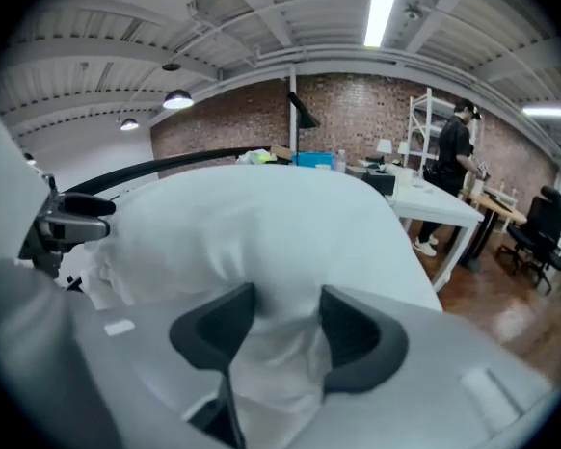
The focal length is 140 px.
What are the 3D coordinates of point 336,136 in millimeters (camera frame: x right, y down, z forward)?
(1026, -1607, 2277)

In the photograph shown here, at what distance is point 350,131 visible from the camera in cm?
215.0

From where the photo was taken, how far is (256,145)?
9.606 ft

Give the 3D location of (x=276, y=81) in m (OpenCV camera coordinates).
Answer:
(-0.113, -2.816, 2.120)

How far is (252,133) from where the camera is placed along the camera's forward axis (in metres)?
2.827

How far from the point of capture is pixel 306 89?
6.674 ft

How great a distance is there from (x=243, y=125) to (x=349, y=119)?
2.222m

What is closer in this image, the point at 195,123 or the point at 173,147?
the point at 195,123

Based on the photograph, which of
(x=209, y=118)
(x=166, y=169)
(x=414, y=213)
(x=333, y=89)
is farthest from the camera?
(x=209, y=118)

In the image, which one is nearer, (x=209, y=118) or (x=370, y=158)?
(x=370, y=158)

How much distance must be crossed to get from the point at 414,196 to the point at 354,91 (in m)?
2.547

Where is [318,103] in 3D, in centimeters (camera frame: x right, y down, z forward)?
(68.2, -220.1, 210.2)

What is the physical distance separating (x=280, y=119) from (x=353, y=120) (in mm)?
1407

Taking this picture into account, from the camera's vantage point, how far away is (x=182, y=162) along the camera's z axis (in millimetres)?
878

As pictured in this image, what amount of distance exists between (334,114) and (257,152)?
2310 millimetres

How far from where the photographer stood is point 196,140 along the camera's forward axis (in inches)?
134.23

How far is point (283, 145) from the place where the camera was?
272.3 cm

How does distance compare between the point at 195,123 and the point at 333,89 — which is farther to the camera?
the point at 195,123

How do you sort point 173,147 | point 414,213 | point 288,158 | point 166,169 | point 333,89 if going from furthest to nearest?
point 173,147 → point 333,89 → point 288,158 → point 166,169 → point 414,213

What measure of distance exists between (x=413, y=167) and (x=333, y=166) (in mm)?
2253

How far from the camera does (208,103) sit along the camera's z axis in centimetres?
277.3

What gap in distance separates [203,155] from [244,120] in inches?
95.94

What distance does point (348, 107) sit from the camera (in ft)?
6.416
